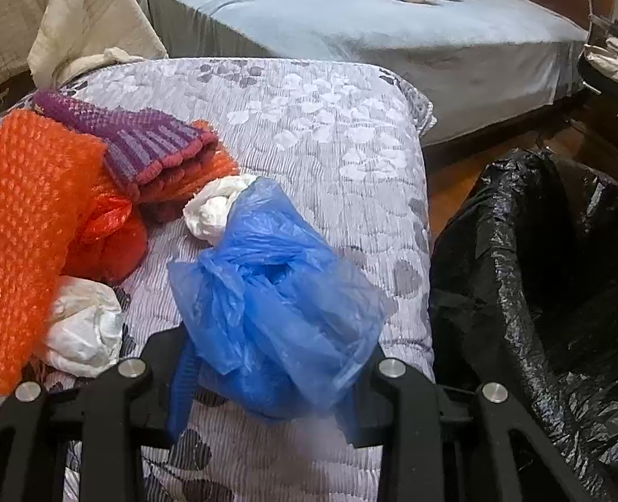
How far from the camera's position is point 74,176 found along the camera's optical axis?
14.9cm

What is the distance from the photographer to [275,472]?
0.140 meters

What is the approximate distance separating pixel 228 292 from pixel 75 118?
6.34 inches

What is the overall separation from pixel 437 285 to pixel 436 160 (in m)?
0.993

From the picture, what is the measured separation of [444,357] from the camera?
190 mm

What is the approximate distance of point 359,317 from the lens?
0.098 metres

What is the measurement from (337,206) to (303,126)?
0.111 m

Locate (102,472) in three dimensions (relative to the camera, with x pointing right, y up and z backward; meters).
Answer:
(-0.035, -0.041, -0.046)

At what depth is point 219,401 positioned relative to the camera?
16.3cm

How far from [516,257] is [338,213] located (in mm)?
125

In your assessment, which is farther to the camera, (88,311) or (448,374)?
(448,374)

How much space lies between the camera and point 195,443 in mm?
148

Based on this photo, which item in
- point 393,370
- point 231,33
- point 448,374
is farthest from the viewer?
point 231,33

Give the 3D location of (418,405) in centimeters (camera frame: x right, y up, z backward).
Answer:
(2.5, -3.5, -7.2)

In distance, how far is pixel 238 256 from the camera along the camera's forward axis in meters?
0.122

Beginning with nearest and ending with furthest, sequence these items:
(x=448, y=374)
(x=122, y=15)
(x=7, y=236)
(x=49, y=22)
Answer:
(x=7, y=236) → (x=448, y=374) → (x=49, y=22) → (x=122, y=15)

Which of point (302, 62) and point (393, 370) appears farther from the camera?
point (302, 62)

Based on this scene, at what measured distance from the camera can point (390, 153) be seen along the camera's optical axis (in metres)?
0.286

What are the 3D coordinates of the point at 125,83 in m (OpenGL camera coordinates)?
(-0.244, 0.224, -0.389)

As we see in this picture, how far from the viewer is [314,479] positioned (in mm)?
139

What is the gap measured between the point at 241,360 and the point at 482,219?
179 mm

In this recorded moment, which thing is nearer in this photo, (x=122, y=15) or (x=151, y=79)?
(x=151, y=79)

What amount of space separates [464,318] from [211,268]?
14.1cm
